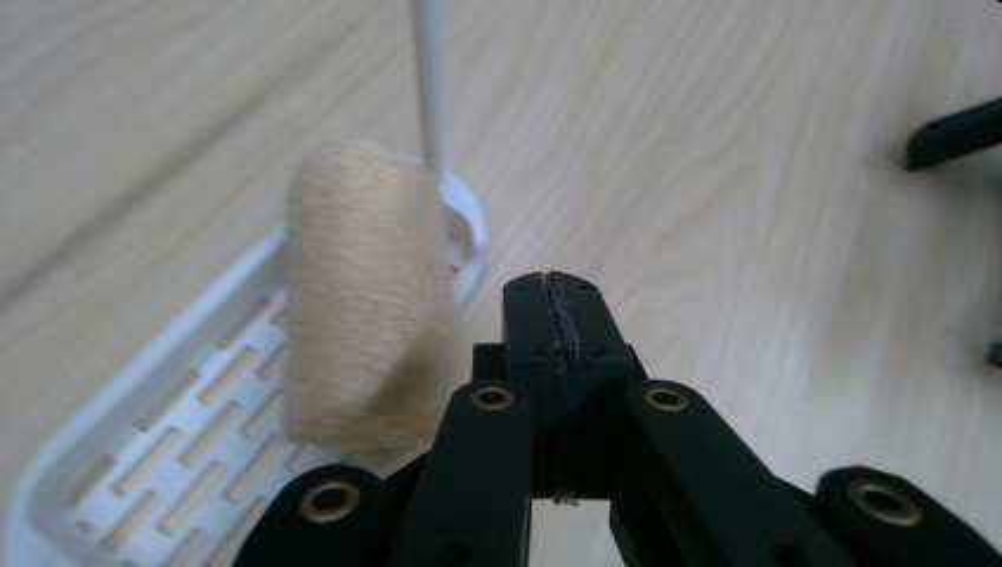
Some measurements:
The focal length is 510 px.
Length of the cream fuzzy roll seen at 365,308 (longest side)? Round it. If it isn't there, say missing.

8 cm

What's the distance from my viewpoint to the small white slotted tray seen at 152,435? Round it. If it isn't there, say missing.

16 cm

